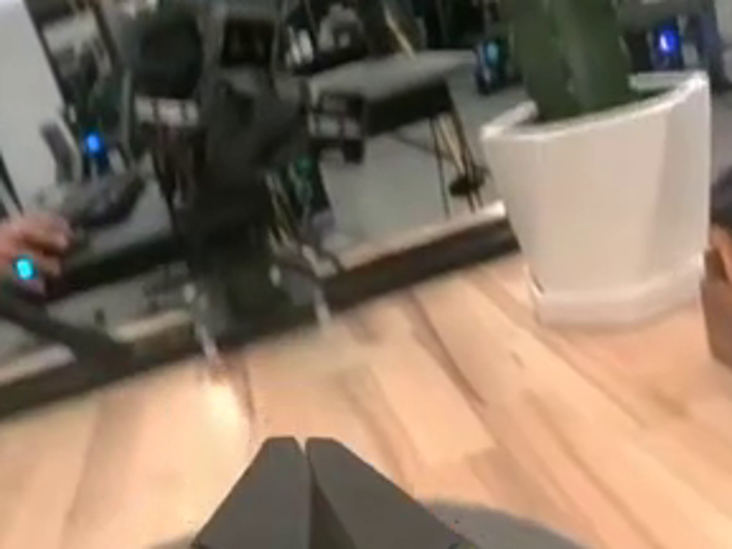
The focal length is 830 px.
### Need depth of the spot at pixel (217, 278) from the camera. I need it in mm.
758 millimeters

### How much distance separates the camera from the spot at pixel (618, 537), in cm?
38.0 centimeters

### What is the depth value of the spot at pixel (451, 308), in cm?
69.5 centimeters

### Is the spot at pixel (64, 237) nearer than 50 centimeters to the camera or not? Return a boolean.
False

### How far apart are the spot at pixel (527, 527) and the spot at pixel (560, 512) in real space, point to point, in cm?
2.1 centimeters

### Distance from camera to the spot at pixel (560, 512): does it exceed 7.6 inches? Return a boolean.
True

